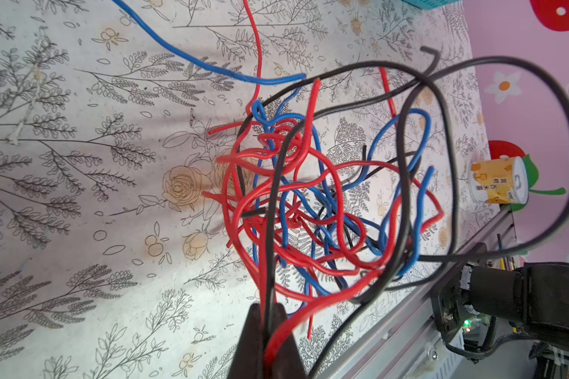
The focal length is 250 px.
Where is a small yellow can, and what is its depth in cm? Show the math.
Pixel: (498, 178)
Edge pixels: (496, 159), (500, 203)
Size in pixels = √((500 - 496)² + (203 - 159)²) = 44 px
Physical size ≈ 7.1 cm
Depth = focal length · physical size / size in pixels = 250 · 7.1 / 44 = 40.3 cm
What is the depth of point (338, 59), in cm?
28.2
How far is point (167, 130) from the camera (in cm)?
17.3
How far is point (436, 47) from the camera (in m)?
0.432
